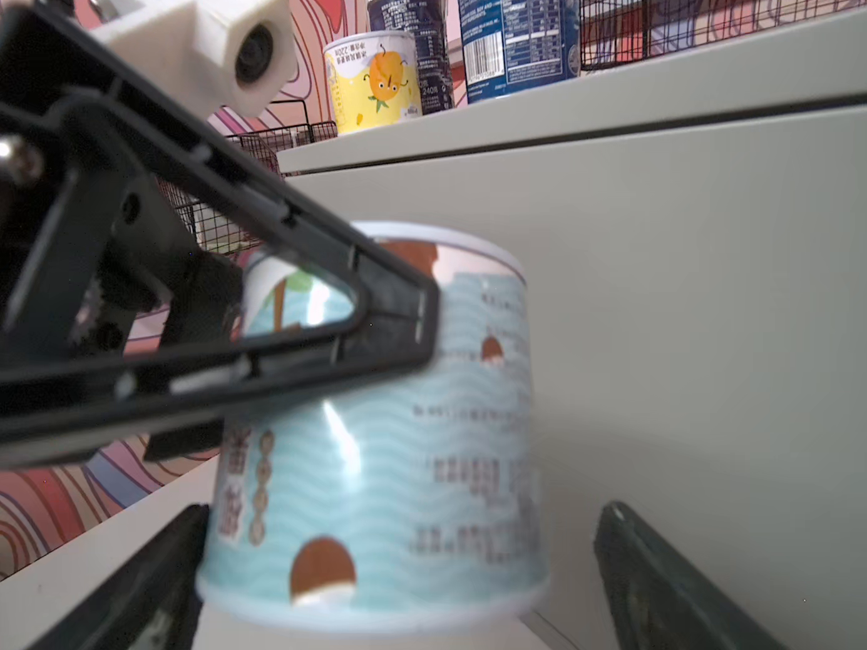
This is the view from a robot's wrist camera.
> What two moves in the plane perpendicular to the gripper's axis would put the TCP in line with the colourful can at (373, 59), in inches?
Shift 0.8 inches left and 3.5 inches up.
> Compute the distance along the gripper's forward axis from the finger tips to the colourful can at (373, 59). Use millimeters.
Roughly 292 millimeters.
